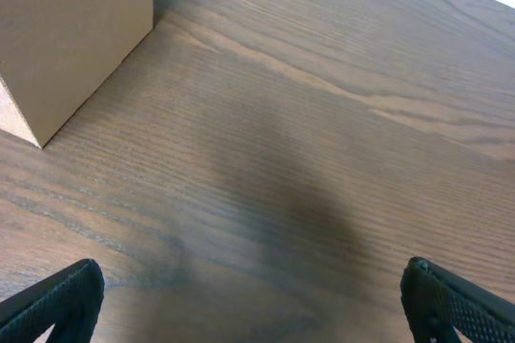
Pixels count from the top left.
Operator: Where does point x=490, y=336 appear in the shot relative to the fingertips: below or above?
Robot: below
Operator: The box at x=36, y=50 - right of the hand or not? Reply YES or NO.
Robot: NO
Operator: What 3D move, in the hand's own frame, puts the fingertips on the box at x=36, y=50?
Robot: left 10.5 cm, up 6.2 cm, forward 8.9 cm
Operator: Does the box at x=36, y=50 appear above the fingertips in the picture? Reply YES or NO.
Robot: YES
